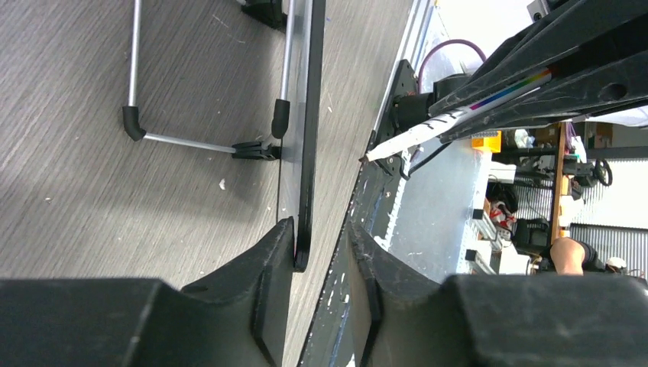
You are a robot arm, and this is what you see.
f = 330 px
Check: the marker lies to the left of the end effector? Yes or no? no
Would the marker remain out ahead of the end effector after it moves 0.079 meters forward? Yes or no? no
